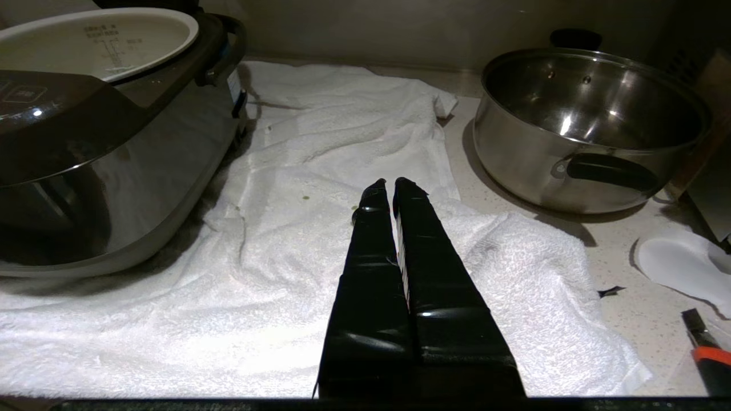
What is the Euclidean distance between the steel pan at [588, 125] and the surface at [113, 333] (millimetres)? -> 627 millimeters
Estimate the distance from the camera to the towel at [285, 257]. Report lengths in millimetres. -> 385 millimeters
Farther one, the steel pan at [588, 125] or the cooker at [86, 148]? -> the steel pan
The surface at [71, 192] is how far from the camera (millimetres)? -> 268 millimeters
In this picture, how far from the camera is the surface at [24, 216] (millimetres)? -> 266 millimeters
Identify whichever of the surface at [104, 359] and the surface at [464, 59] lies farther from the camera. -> the surface at [464, 59]
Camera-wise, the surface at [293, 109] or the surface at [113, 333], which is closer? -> the surface at [113, 333]
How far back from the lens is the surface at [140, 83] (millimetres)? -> 324 millimeters
